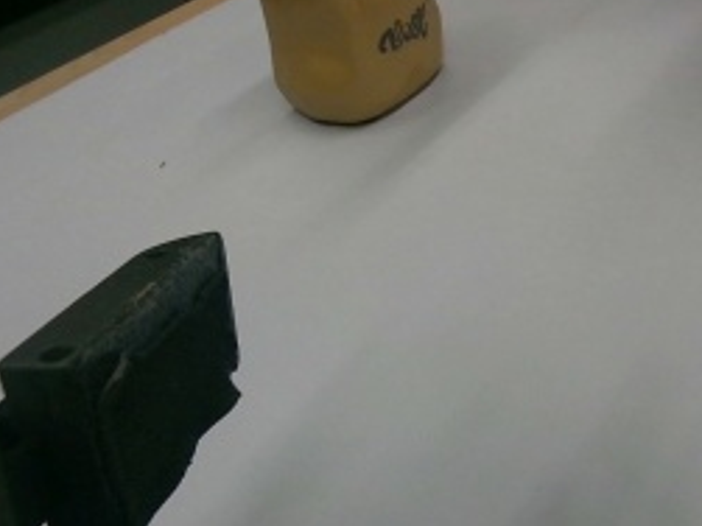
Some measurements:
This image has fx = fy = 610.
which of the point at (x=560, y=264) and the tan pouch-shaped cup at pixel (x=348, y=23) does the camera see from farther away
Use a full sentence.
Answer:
For the point at (x=560, y=264) versus the tan pouch-shaped cup at pixel (x=348, y=23), the deeper object is the tan pouch-shaped cup at pixel (x=348, y=23).
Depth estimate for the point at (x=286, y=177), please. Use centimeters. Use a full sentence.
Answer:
Measured from the camera, the point at (x=286, y=177) is 27.2 cm away.
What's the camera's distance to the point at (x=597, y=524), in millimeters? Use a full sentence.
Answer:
Looking through the camera, the point at (x=597, y=524) is about 130 mm away.
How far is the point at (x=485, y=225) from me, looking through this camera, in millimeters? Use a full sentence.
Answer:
The depth of the point at (x=485, y=225) is 217 mm.
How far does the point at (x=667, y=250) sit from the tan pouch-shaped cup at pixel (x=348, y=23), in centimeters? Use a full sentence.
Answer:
Taking depth into account, the tan pouch-shaped cup at pixel (x=348, y=23) and the point at (x=667, y=250) are 15.7 cm apart.
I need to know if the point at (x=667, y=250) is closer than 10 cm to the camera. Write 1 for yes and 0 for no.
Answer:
0
